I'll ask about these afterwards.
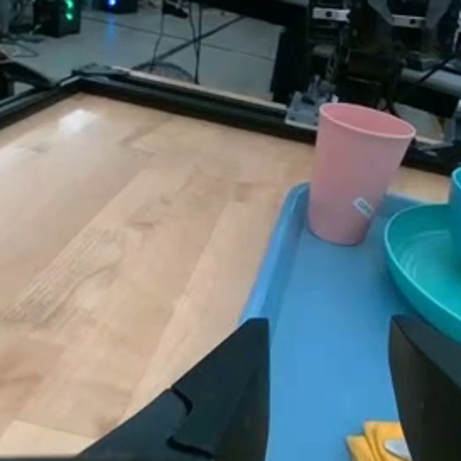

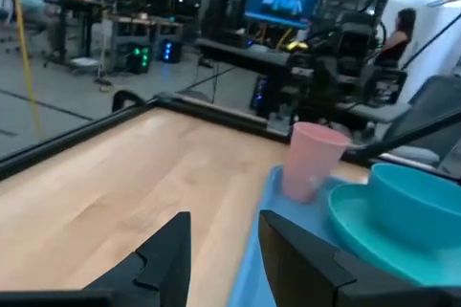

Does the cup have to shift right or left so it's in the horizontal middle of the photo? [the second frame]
Left
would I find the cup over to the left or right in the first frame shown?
Right
